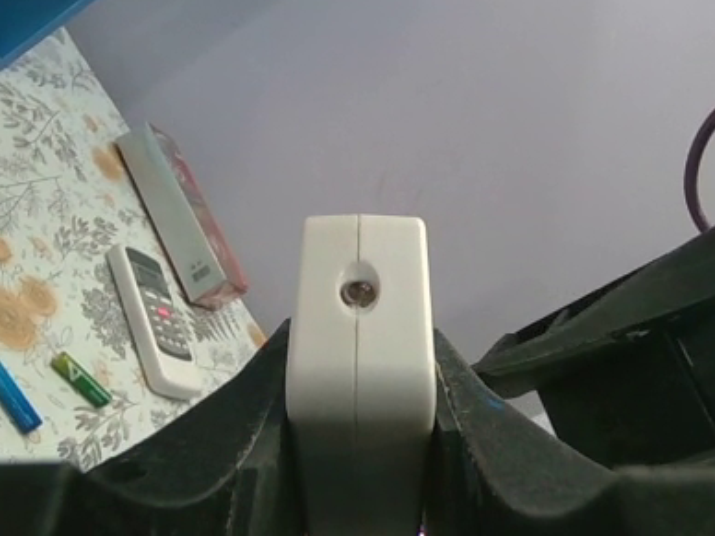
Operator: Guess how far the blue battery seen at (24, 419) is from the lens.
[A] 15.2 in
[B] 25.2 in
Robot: A
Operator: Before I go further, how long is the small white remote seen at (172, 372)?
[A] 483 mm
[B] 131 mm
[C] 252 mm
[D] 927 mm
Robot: B
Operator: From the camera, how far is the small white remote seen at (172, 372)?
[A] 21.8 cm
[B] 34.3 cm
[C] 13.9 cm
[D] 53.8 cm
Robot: D
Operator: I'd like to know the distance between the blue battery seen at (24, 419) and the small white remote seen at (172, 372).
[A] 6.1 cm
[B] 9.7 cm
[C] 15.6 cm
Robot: C
